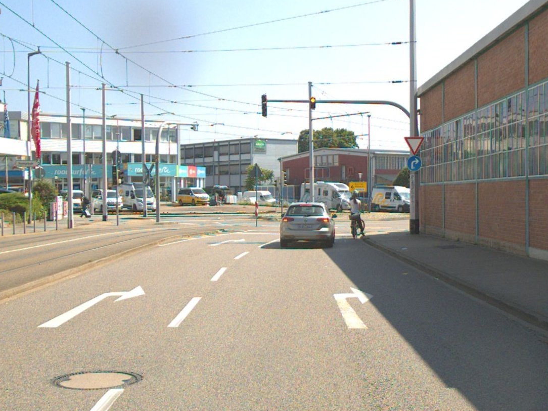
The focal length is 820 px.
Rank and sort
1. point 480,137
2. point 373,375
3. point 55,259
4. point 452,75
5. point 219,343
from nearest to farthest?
point 373,375 < point 219,343 < point 55,259 < point 480,137 < point 452,75

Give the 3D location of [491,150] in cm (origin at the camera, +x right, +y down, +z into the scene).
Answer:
(597, -143, 2222)

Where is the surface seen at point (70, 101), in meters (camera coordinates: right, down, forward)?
(-10.79, -5.27, 43.57)

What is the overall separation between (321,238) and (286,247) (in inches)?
47.3

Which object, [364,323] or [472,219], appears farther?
[472,219]

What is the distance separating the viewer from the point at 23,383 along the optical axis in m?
6.98

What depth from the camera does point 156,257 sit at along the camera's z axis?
22584mm

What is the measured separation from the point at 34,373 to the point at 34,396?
2.90ft

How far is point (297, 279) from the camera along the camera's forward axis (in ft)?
52.9

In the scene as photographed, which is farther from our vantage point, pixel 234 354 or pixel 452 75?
pixel 452 75

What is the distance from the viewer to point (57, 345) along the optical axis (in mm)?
8747

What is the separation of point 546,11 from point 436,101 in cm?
1264

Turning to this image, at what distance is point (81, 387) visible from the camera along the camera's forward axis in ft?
22.6

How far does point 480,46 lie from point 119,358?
684 inches

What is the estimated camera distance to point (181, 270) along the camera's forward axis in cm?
1838

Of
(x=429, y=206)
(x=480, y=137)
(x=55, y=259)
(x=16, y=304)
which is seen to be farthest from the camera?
(x=429, y=206)

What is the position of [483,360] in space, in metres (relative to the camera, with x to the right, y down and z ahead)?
(2.04, 1.44, 7.91)

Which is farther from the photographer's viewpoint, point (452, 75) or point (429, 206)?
point (429, 206)

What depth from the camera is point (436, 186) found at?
3050 centimetres

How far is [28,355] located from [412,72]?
26.5 meters

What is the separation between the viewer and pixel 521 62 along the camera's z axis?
63.8 feet

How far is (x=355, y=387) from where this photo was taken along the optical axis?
6882 mm

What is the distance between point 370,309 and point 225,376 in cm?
491
